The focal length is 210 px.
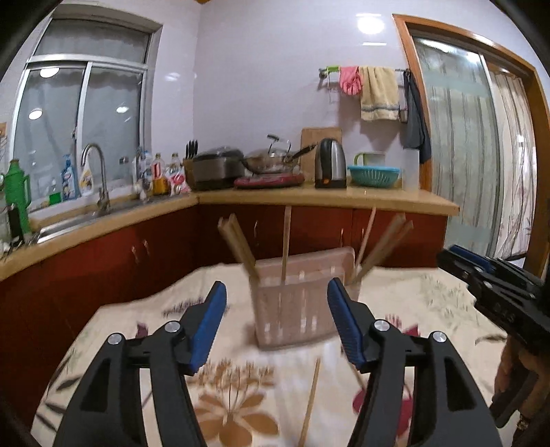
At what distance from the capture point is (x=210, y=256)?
1.06 metres

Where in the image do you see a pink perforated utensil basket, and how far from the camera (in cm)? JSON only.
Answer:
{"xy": [296, 303], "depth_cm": 29.1}

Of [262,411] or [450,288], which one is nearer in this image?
[262,411]

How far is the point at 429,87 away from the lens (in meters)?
0.95

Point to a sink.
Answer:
(80, 219)

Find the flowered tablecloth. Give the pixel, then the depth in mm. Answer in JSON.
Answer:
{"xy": [234, 385], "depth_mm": 248}

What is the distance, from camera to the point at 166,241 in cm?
81.4

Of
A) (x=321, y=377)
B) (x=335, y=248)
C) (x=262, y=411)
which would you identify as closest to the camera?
(x=262, y=411)

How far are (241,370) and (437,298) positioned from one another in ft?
1.53

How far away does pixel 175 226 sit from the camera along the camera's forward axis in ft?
2.85

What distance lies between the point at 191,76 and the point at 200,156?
1067 millimetres

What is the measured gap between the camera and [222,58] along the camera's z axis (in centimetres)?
126.1

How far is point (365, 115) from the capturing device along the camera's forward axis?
0.99 metres

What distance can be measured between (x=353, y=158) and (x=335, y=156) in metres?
0.28

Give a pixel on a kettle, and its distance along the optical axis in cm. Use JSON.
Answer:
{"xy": [330, 169], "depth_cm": 84.4}

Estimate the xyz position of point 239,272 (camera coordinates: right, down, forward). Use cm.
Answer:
(-11.3, 12.9, 63.4)

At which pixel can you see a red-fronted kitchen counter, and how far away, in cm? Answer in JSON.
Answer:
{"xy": [327, 198], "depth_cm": 72.8}

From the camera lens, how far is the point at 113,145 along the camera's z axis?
3.469 ft

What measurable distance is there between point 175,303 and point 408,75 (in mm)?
1535

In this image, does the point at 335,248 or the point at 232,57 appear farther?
the point at 232,57

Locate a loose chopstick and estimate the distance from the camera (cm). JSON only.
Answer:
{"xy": [311, 399], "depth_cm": 22.0}

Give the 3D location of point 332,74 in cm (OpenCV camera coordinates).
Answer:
(34.4, -96.2, 100.2)

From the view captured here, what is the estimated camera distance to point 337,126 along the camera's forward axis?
113.4cm
